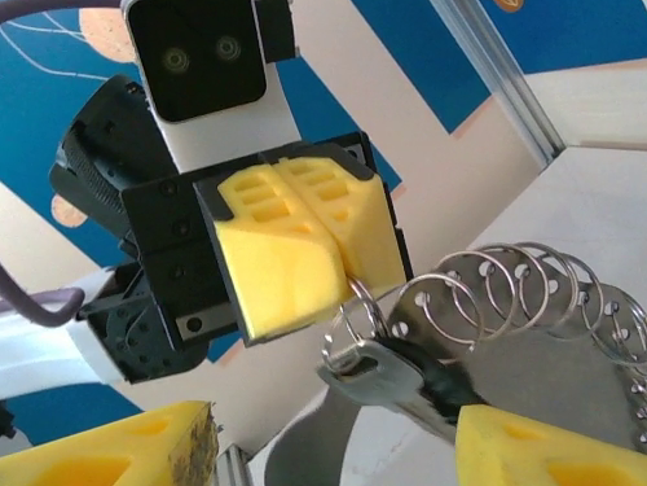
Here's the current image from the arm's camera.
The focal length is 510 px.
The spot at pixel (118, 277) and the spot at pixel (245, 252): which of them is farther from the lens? spot at pixel (118, 277)
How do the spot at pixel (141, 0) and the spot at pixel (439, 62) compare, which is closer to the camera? spot at pixel (141, 0)
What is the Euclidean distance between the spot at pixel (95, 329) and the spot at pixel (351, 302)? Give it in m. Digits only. 0.216
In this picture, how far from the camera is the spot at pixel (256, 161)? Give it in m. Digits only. 0.188
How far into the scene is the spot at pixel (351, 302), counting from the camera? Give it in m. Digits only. 0.131
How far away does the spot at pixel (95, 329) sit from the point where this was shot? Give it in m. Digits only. 0.292
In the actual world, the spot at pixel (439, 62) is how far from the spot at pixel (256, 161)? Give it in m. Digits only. 0.681
